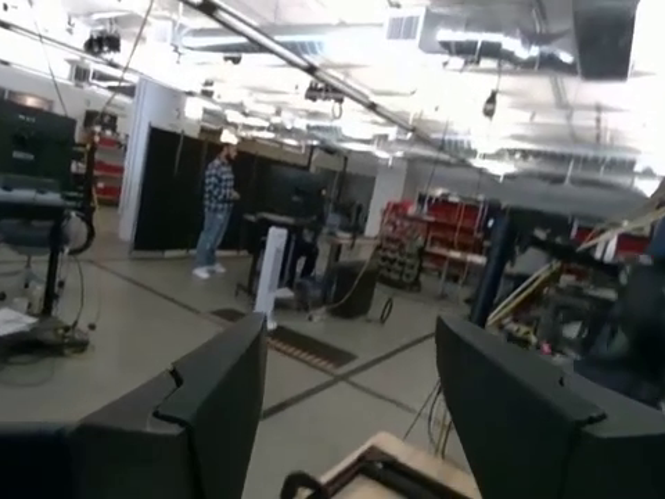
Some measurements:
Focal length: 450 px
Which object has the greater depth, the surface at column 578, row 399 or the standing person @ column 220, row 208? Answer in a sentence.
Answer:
The standing person @ column 220, row 208 is more distant.
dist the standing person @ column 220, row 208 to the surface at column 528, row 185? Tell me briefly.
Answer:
Around 289 cm.
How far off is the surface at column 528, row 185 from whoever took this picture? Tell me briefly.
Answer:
432 cm from the camera.
